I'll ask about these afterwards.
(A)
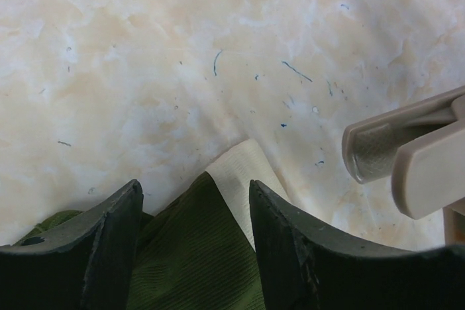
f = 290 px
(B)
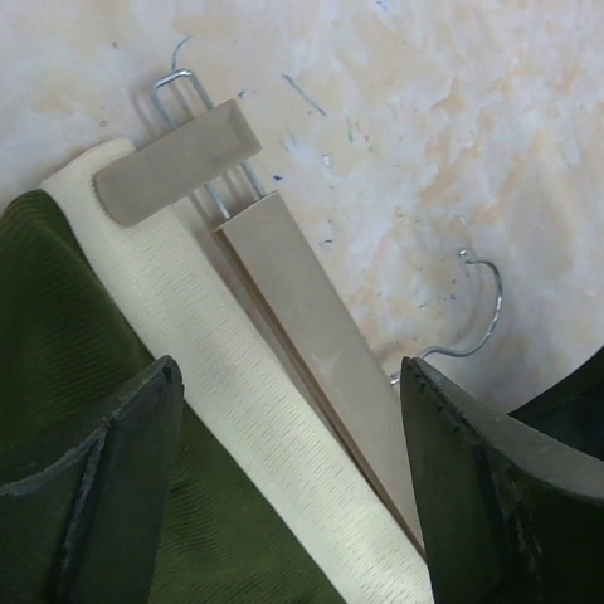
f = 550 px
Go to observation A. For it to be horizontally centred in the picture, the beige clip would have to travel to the left.
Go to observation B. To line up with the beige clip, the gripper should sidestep left.
